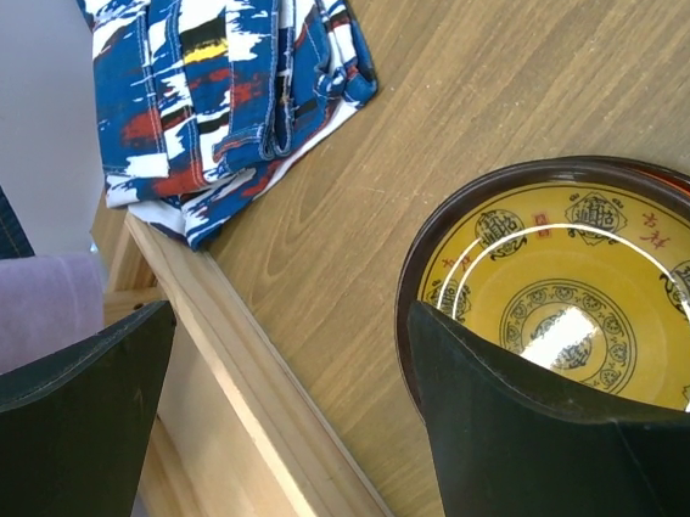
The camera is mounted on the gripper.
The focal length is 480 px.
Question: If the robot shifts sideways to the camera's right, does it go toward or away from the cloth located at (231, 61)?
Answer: away from

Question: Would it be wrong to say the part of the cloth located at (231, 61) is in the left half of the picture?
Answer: no

